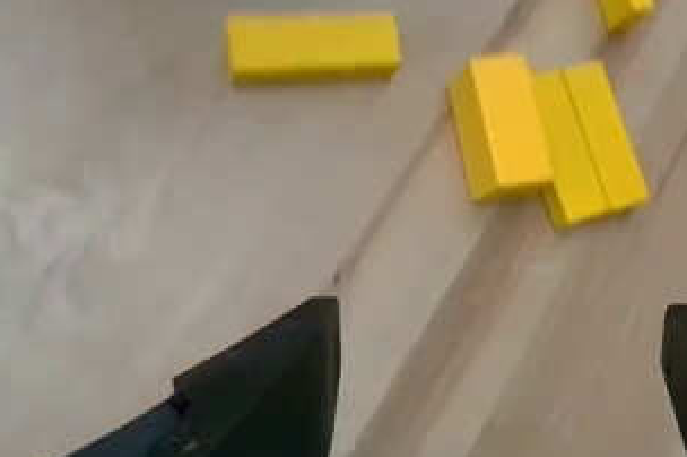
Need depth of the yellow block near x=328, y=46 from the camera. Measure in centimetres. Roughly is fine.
32 centimetres
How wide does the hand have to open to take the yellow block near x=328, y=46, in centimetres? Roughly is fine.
3 centimetres
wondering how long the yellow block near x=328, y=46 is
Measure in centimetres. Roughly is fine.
7 centimetres
